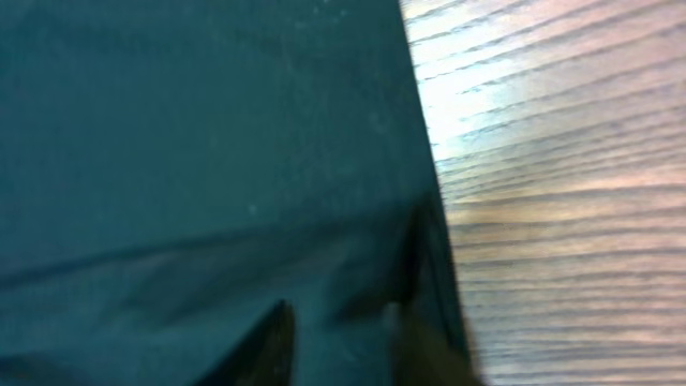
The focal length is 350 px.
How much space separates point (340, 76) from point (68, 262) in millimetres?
225

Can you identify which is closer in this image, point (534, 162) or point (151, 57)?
point (534, 162)

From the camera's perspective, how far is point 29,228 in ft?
0.81

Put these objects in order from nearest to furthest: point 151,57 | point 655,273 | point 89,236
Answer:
point 655,273
point 151,57
point 89,236

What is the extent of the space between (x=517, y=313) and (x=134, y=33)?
10.29 inches

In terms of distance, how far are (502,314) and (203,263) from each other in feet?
0.54

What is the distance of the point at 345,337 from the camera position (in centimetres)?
18.4

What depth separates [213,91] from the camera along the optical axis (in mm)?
196

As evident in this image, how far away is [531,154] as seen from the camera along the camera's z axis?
0.15 metres

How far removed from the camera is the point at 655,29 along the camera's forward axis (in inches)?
5.42

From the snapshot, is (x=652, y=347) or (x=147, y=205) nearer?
(x=652, y=347)

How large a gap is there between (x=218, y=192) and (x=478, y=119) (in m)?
0.14

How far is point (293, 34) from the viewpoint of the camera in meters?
0.18

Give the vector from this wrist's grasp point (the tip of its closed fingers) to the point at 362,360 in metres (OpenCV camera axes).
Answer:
(0.012, 0.054, 0.088)

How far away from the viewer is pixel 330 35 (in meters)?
0.17

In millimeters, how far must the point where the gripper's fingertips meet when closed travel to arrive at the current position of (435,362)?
39

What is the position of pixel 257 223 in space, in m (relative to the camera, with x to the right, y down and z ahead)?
(-0.046, 0.018, 0.194)

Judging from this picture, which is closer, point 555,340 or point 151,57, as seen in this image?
point 555,340

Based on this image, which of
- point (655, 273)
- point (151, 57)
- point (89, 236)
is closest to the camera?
point (655, 273)

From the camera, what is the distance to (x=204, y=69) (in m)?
0.20

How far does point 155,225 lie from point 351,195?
12.6 centimetres

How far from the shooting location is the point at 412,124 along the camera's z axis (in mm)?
167

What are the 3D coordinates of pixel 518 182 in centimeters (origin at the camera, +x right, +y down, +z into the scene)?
(8.0, -0.4, 15.6)

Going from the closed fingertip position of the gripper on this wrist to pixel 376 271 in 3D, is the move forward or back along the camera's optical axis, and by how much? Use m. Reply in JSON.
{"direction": "forward", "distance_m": 0.082}

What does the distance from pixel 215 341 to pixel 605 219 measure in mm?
212

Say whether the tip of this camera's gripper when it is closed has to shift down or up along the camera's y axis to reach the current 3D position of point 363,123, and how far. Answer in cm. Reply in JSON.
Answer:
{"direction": "up", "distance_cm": 6.9}

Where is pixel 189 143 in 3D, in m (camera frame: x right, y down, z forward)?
(-0.088, -0.028, 0.204)
